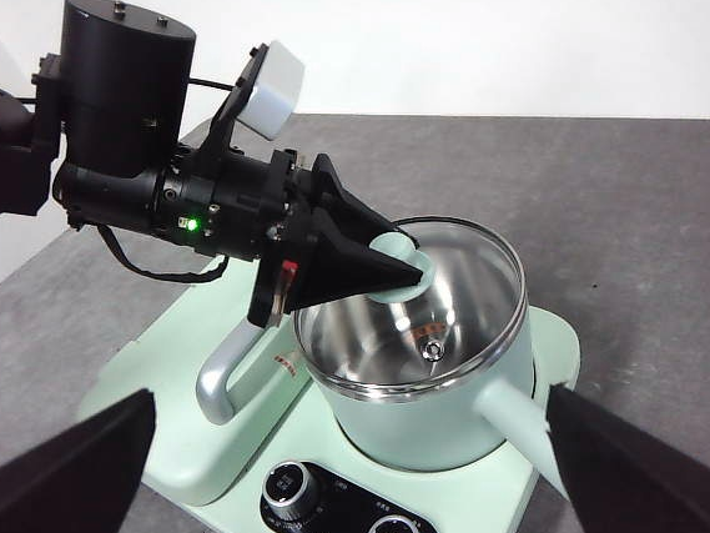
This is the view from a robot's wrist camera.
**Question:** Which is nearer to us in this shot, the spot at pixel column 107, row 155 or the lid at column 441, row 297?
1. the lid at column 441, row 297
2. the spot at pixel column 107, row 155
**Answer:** 2

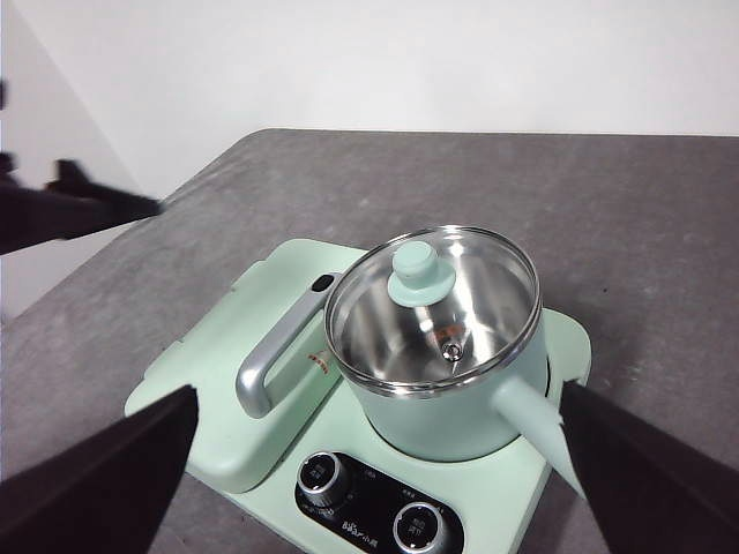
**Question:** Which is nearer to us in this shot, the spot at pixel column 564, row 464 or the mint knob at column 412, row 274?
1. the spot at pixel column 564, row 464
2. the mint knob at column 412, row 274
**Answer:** 1

